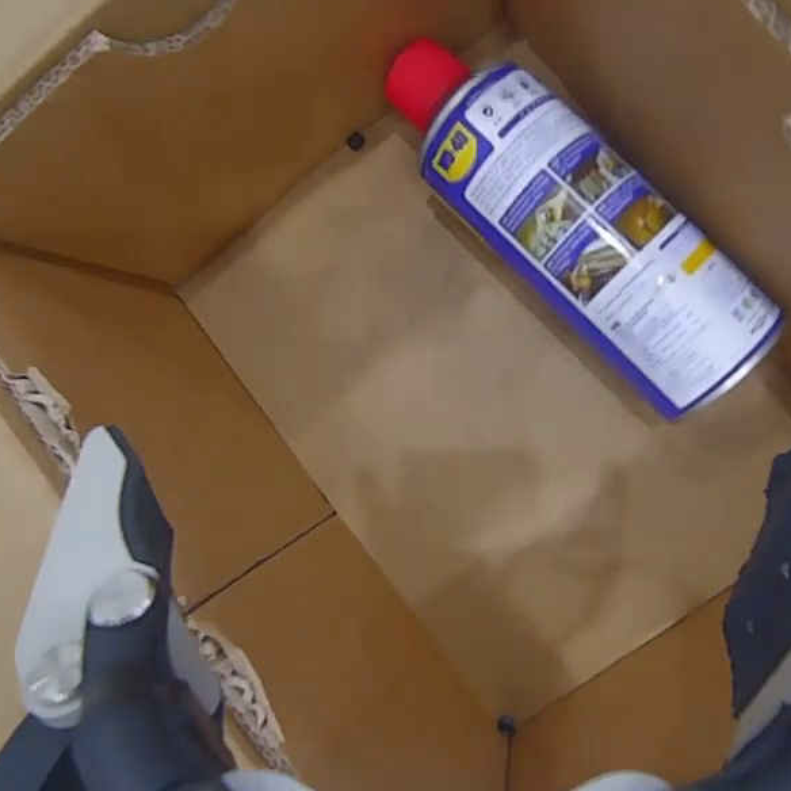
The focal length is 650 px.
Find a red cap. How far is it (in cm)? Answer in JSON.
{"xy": [427, 84], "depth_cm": 27.7}
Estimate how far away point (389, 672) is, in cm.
26.9
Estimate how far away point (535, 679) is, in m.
0.323
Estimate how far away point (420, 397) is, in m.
0.326
